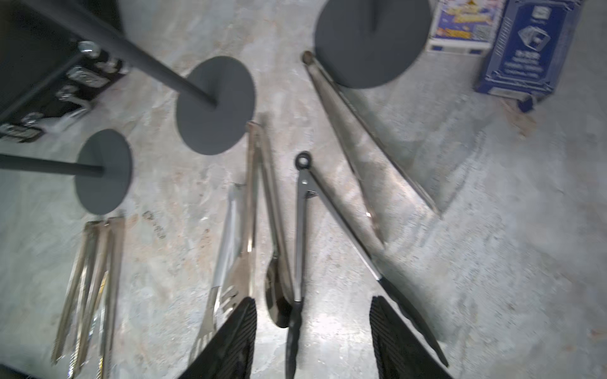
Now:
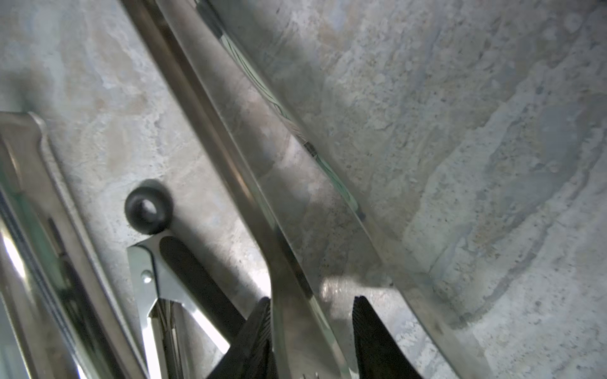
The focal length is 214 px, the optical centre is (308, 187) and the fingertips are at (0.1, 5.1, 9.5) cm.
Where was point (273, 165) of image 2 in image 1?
[355, 145]
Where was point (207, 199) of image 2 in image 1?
[326, 159]
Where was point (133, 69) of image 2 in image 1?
[307, 112]
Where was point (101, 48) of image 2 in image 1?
[296, 105]
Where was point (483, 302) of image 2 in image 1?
[445, 204]
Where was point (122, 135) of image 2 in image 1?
[297, 134]
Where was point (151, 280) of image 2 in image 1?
[305, 183]
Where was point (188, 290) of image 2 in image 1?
[319, 187]
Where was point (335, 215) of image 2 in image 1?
[379, 165]
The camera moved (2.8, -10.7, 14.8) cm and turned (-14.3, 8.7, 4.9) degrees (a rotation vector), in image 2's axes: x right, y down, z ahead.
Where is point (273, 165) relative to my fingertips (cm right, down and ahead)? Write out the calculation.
Same point in image 1: (355, 145)
Lens distortion: small
Without the rotation = (355, 145) rotated by (14.3, -8.7, -4.9) degrees = (318, 84)
Shift in y = 84 − 165 = -81 px
Pixels from centre = 84 − 187 = -103 px
Depth = (focal length × move down − pixels from centre × move ahead) ÷ shift = (214 × (-10.7) − (-103) × 14.8) ÷ (-81) = (-2289.8 − (-1524.4)) ÷ (-81) = -765.4 ÷ (-81) = 9.4 cm
Right of the camera = (x − centre x) × depth ÷ focal length = (273 − 308) × 9.4 ÷ 214 = -1.5 cm
Down from the camera = (y − centre y) × depth ÷ focal length = (165 − 187) × 9.4 ÷ 214 = -1.0 cm
Offset = (right, down, depth) − fingertips = (-1.5, -1.0, 9.4) − (0.1, 5.1, 9.5) = (-1.6, -6.1, -0.1) cm
Between the fingers? no
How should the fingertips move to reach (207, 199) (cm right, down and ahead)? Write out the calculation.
Same point in image 1: (326, 159)
Lens distortion: small
Without the rotation = (326, 159) rotated by (14.3, -8.7, -4.9) degrees = (288, 101)
Shift in y = 101 − 199 = -98 px
Pixels from centre = 101 − 187 = -86 px
Depth = (focal length × move down − pixels from centre × move ahead) ÷ shift = (214 × (-10.7) − (-86) × 14.8) ÷ (-98) = (-2289.8 − (-1272.8)) ÷ (-98) = -1017 ÷ (-98) = 10.4 cm
Right of the camera = (x − centre x) × depth ÷ focal length = (207 − 308) × 10.4 ÷ 214 = -4.9 cm
Down from the camera = (y − centre y) × depth ÷ focal length = (199 − 187) × 10.4 ÷ 214 = 0.6 cm
Offset = (right, down, depth) − fingertips = (-4.9, 0.6, 10.4) − (0.1, 5.1, 9.5) = (-5.0, -4.5, 0.9) cm
Between the fingers? no
